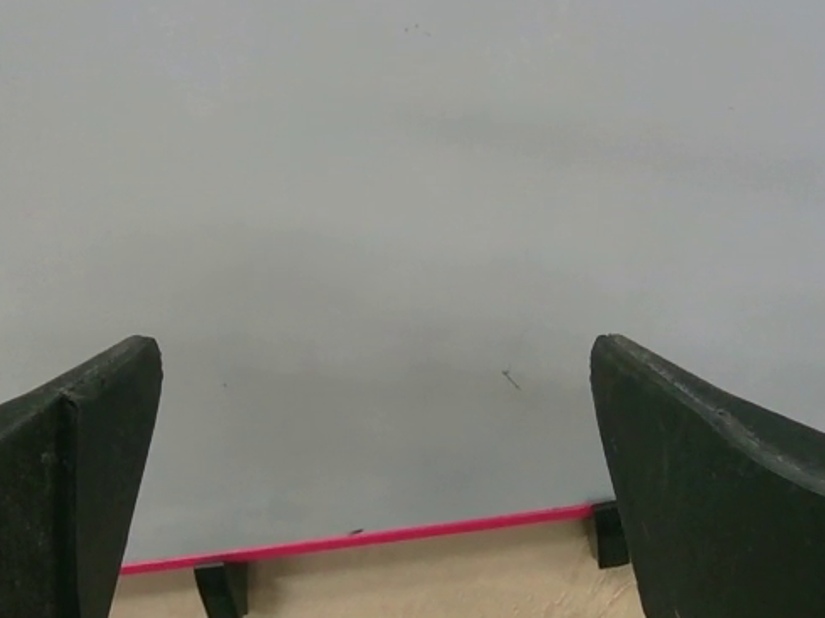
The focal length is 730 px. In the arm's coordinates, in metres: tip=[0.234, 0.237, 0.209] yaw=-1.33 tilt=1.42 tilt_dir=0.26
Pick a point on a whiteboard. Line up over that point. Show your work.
Whiteboard: pixel (371, 125)
Where the gripper would land: (430, 519)
Gap right in the picture: about -0.006 m
Gap up in the picture: about 0.092 m
Picture right, in the arm's axes = (cos(yaw), sin(yaw)) = (cos(-1.33), sin(-1.33)) = (0.238, -0.971)
Picture up, in the arm's axes = (-sin(yaw), cos(yaw)) = (0.971, 0.238)
Move = gap right * picture right + gap up * picture up = -0.006 * (0.238, -0.971) + 0.092 * (0.971, 0.238) = (0.088, 0.028) m
Target = tip + move = (0.234, 0.237) + (0.088, 0.028) = (0.322, 0.265) m
Length of the move = sqrt(0.088^2 + 0.028^2) = 0.092 m
Already lined up (within 0.02 m)? 0.092 >= 0.02, so no
